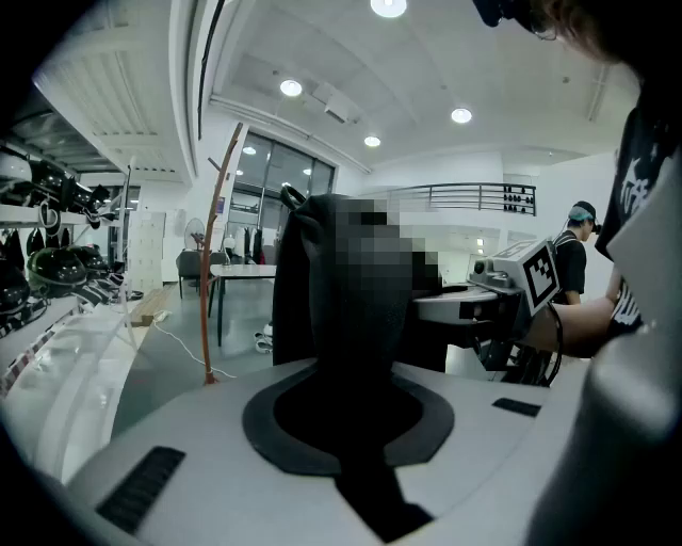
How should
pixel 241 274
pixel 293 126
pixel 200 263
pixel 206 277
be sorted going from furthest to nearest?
1. pixel 293 126
2. pixel 200 263
3. pixel 241 274
4. pixel 206 277

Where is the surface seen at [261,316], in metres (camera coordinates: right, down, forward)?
(-1.226, 0.668, 2.282)

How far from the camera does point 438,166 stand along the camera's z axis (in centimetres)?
433.0

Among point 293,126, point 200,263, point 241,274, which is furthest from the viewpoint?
point 293,126

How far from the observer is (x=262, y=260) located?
15.473 ft

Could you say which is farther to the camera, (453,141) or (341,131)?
(341,131)

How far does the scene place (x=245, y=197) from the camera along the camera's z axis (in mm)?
4269

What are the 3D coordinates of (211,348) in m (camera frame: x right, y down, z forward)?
(-1.326, 0.772, 1.291)

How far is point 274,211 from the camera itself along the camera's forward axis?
5.012m

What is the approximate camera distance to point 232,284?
3563 millimetres

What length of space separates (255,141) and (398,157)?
523.2 centimetres

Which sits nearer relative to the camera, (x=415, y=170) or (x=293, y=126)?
(x=293, y=126)

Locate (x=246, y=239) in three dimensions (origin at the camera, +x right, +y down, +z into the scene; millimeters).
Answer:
(-2758, -974, 4248)

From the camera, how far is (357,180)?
661.6 cm

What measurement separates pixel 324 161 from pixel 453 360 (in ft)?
23.684

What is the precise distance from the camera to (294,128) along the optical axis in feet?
13.398

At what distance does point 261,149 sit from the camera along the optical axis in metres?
4.218

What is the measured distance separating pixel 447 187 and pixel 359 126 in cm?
346.9

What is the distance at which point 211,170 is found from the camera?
3233 mm

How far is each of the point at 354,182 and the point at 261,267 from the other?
612.6cm

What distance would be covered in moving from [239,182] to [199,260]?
10.353 ft

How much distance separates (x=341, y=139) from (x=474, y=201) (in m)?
4.927

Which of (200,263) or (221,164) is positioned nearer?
(200,263)
